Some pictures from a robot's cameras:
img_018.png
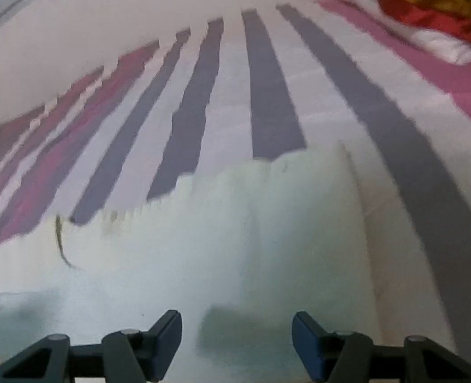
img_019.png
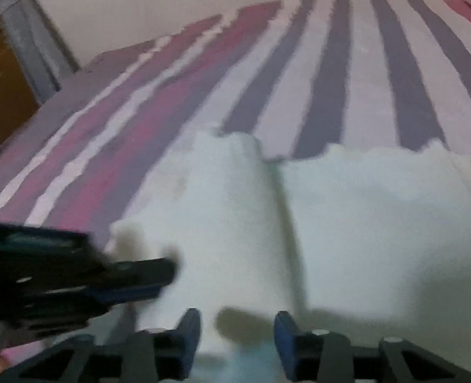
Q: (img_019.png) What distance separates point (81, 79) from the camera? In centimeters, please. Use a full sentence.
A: The distance from the camera to point (81, 79) is 97.1 cm.
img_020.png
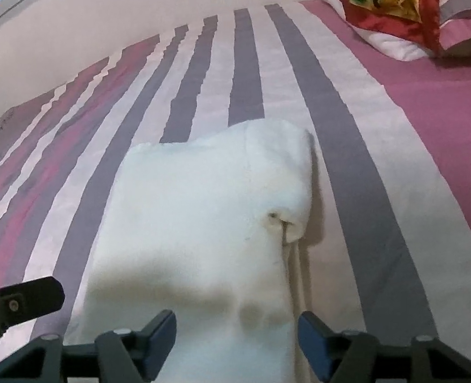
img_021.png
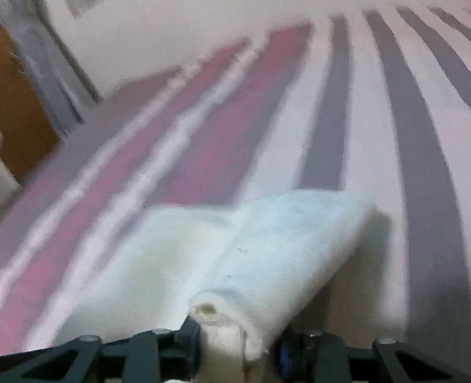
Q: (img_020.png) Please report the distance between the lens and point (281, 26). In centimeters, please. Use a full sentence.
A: The estimated depth of point (281, 26) from the camera is 75.0 cm.
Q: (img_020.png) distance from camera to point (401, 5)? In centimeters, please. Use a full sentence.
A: Point (401, 5) lies at roughly 41.3 cm from the camera.
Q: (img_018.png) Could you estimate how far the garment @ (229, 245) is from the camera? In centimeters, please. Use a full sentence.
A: Along the camera's viewing axis, the garment @ (229, 245) is 22.3 cm out.
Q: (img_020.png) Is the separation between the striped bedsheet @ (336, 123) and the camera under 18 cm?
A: no
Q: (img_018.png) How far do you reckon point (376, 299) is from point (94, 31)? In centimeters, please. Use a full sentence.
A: The real-world distance between point (376, 299) and point (94, 31) is approximately 112.1 cm.
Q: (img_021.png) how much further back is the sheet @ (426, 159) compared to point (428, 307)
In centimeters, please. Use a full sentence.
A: Along the optical axis, the sheet @ (426, 159) is offset behind point (428, 307) by 10.7 cm.
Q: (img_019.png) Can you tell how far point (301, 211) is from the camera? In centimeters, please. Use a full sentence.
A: From where the picture was taken, point (301, 211) is about 25.4 cm away.
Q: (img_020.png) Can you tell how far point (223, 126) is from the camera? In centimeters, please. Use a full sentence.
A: From the lens, point (223, 126) is about 42.8 cm away.
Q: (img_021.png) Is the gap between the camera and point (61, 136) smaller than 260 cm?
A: yes
